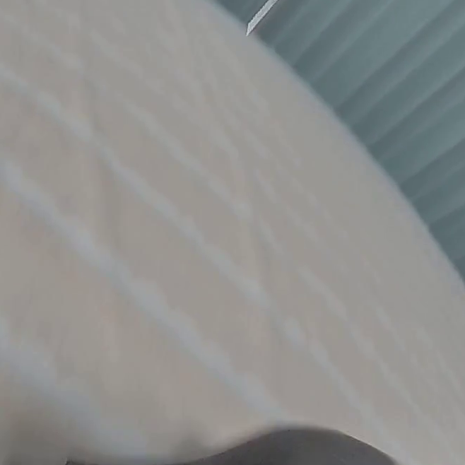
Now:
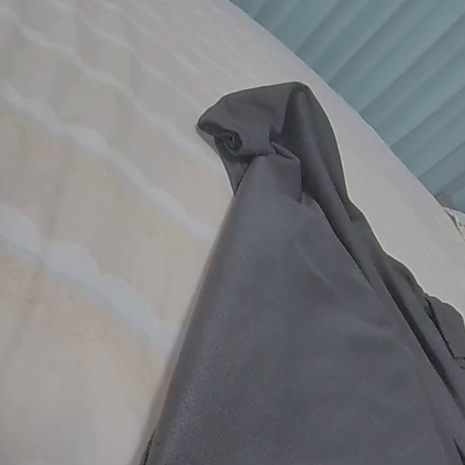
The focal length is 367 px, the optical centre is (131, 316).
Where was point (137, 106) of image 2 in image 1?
out of view
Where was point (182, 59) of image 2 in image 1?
[78, 237]
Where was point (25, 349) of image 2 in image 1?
out of view
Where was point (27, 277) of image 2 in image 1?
out of view
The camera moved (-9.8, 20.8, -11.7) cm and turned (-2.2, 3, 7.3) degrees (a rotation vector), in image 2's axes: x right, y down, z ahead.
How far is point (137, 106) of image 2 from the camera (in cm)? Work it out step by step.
Match in image 1: out of view, so can't triangulate
Estimated depth ≈ 22.3 cm
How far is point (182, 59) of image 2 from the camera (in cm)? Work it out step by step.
Match in image 1: (78, 237)
Lens distortion: too large to triangulate
Estimated depth ≈ 31.9 cm
